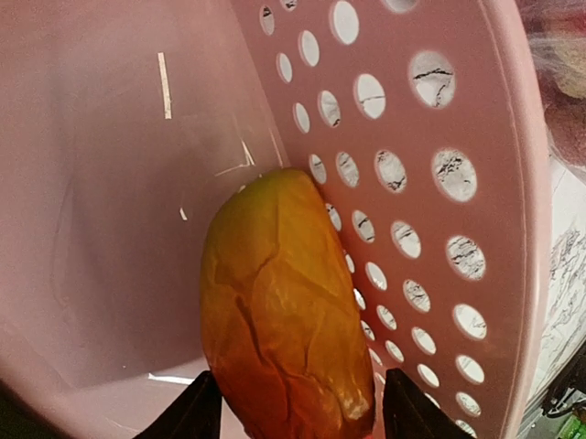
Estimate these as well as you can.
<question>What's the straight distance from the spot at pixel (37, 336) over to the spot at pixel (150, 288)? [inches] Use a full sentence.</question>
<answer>A straight line from the spot at pixel (37, 336) to the spot at pixel (150, 288) would be 2.1 inches long.</answer>
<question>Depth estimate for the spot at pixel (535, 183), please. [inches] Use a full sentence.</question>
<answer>As far as I can tell, the spot at pixel (535, 183) is 1.2 inches from the camera.</answer>
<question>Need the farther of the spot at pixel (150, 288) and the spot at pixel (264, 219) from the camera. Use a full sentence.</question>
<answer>Of the spot at pixel (150, 288) and the spot at pixel (264, 219), the more distant from the viewpoint is the spot at pixel (150, 288).</answer>
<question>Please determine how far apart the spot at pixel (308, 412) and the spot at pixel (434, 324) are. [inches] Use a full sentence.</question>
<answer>Going straight from the spot at pixel (308, 412) to the spot at pixel (434, 324) covers 1.4 inches.</answer>
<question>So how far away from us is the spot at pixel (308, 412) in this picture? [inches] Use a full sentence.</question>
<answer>The spot at pixel (308, 412) is at a depth of 2.6 inches.</answer>
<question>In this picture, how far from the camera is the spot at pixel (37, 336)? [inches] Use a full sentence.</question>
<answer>The spot at pixel (37, 336) has a depth from the camera of 3.2 inches.</answer>
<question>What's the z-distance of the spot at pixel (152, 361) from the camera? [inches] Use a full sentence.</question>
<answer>The distance from the camera to the spot at pixel (152, 361) is 3.9 inches.</answer>
